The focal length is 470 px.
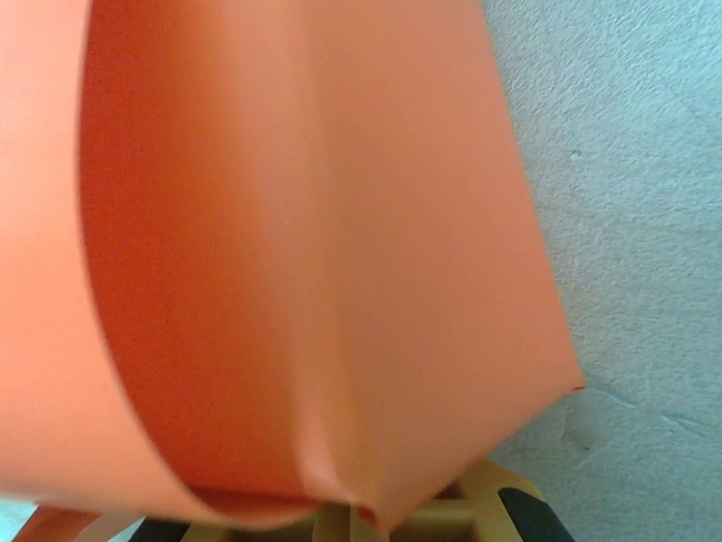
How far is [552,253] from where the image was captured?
8.9 centimetres

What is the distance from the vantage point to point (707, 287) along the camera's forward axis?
76 mm

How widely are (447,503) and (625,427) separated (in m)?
0.04

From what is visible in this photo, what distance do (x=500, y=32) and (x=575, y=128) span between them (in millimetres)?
26

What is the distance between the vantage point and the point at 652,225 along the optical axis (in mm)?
80

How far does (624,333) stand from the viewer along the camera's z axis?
0.270 feet

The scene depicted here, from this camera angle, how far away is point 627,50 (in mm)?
82

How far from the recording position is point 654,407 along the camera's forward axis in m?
0.08

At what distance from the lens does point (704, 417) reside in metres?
0.08

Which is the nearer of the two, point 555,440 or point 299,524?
point 299,524

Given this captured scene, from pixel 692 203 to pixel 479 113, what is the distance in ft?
0.12

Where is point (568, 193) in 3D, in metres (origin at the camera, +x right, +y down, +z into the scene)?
(0.038, -0.014, 0.087)

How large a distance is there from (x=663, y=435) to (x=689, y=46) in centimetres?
6.5

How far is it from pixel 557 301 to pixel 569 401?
0.02m

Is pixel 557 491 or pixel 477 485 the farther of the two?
pixel 557 491

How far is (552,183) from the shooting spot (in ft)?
0.29

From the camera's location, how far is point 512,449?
0.09 m

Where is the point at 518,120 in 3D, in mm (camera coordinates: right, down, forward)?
(31, -30, 92)

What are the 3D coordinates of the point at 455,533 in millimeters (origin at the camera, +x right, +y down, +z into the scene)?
(12, 34, 61)

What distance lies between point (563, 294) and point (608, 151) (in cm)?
2.7

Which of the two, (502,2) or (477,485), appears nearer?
(477,485)
